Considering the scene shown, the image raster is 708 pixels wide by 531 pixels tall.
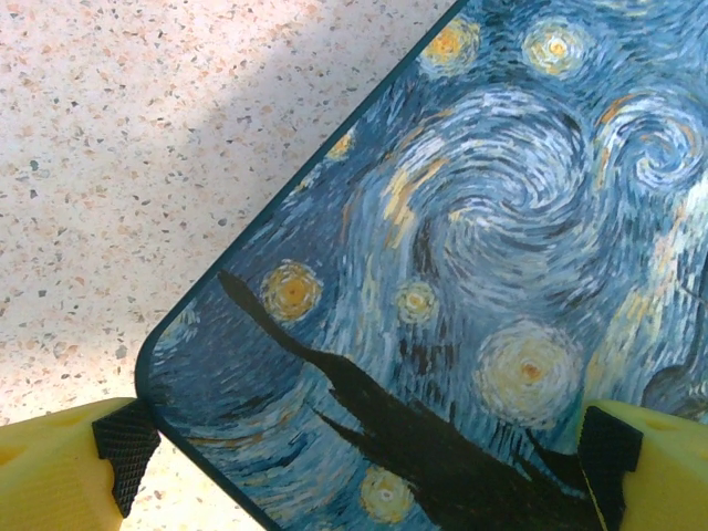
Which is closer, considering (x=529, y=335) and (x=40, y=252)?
(x=529, y=335)

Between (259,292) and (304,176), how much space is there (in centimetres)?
2.9

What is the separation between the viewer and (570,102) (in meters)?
0.101

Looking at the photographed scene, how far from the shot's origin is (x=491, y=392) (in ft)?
0.307

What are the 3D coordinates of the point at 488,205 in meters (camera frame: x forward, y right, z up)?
(0.098, 0.031, 0.014)

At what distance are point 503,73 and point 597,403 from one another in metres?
0.077

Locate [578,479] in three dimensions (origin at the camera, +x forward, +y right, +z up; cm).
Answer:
(9.3, 4.9, -4.7)

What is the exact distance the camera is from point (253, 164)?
0.175 meters

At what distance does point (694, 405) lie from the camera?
0.096 metres

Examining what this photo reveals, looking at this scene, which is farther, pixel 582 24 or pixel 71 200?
pixel 71 200

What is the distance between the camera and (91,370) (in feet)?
0.535

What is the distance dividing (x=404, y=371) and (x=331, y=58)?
0.143 meters

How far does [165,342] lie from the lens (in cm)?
9.9

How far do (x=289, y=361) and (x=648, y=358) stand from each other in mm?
81

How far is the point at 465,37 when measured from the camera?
10.3cm

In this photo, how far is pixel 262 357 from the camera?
9.7cm

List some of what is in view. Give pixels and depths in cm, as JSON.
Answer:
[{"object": "starry-night box", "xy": [476, 220], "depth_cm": 9.7}]
